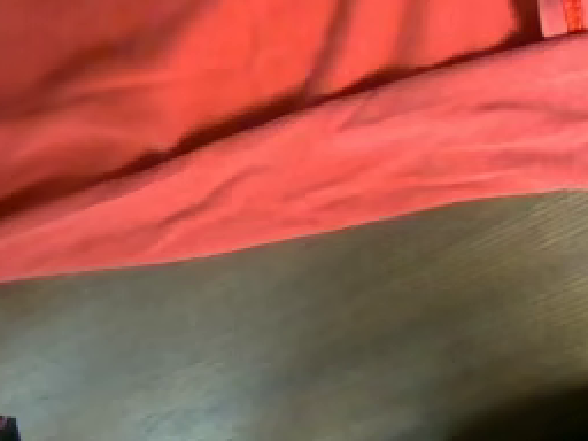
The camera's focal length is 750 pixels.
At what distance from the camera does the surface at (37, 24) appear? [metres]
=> Close to 0.295 metres.
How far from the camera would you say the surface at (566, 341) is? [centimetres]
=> The surface at (566, 341) sits about 28.9 centimetres away.
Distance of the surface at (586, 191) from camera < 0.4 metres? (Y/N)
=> Y
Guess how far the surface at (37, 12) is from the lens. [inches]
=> 11.6 inches.
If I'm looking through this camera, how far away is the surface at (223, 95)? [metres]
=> It's about 0.285 metres away.
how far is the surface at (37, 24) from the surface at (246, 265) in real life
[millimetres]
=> Straight line: 125 millimetres.
